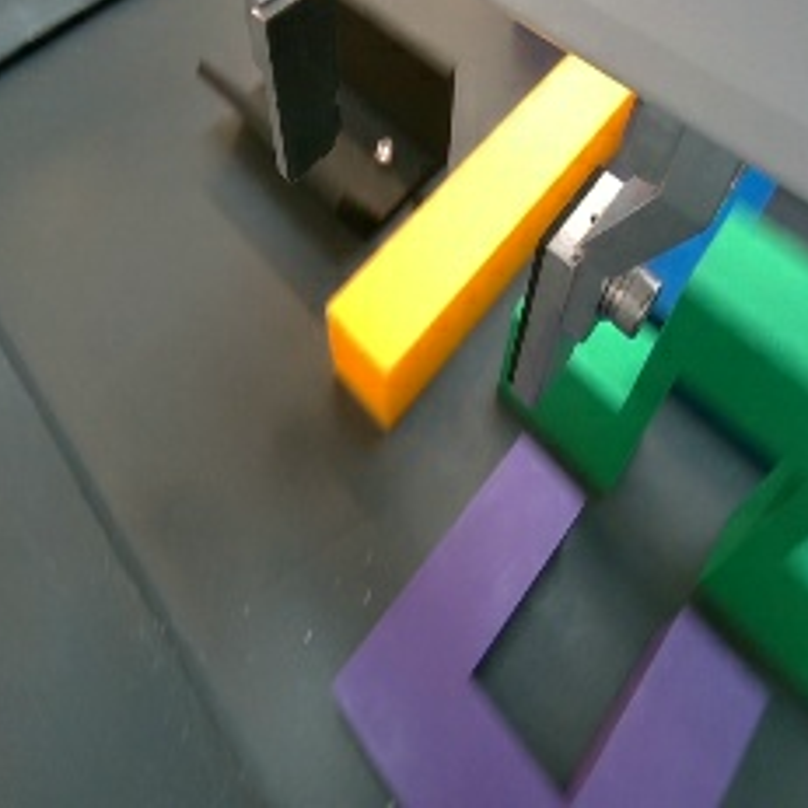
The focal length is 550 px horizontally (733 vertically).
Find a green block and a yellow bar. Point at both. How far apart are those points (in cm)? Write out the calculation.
Green block: at (753, 337), depth ~ 14.9 cm
Yellow bar: at (407, 309), depth ~ 23.2 cm
Gap in the image plane ~ 9.2 cm
Depth gap = 23.2 - 14.9 = 8.3 cm
Distance = sqrt(gap in the image plane**2 + depth gap**2) = sqrt(9.2**2 + 8.3**2) = 12.4 cm
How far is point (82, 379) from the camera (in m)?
0.267
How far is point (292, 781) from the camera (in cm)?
19.3
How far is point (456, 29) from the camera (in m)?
0.381
